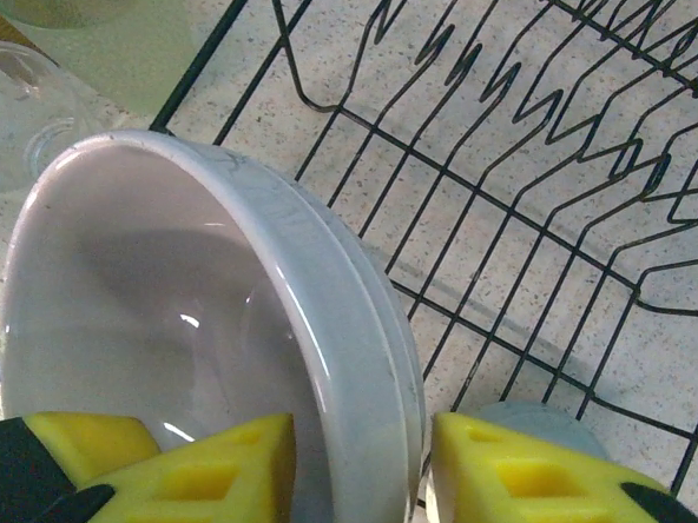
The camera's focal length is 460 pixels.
Say which is more distant from the camera: the lavender bowl near (202, 331) or the point at (605, 24). Reply in plain English.
=> Between the lavender bowl near (202, 331) and the point at (605, 24), the greater distance from the camera belongs to the point at (605, 24).
Which is further into the scene, the point at (501, 2) or the point at (43, 362)? Reply in plain English.
=> Of the point at (501, 2) and the point at (43, 362), the more remote from the camera is the point at (501, 2).
How far from the camera would you say the point at (693, 216) is? Reply in plain English.
=> The camera is separated from the point at (693, 216) by 33.3 cm.
Need depth of the point at (213, 272) from the camera. Reply in plain English.
=> The point at (213, 272) appears at a camera distance of 15.9 cm.
The point at (625, 381): more than 20 cm from the lens or not?
=> yes
